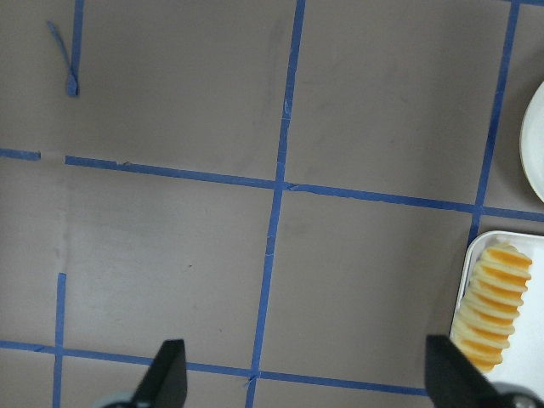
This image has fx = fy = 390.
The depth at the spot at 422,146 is 455 millimeters.
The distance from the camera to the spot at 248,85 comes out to 444 millimeters.
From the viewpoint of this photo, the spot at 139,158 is 455 millimeters away.
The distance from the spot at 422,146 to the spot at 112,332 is 436 millimeters.
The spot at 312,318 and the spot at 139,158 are 282 millimeters apart.
